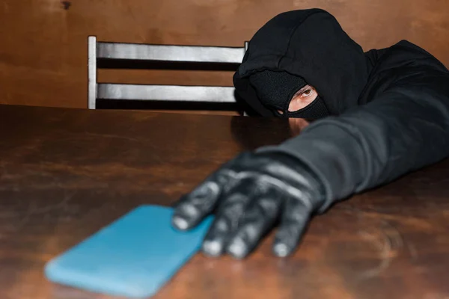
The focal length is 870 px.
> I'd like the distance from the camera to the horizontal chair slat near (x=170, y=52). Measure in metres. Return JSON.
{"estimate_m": 2.020}
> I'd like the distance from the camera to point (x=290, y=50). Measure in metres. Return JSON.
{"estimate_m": 1.740}
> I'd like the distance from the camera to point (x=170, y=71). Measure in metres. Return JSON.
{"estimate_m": 2.632}
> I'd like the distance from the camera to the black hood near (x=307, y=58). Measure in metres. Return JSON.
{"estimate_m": 1.732}
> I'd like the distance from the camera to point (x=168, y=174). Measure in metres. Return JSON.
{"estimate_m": 1.249}
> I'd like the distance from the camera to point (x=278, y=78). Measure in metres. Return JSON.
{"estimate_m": 1.808}
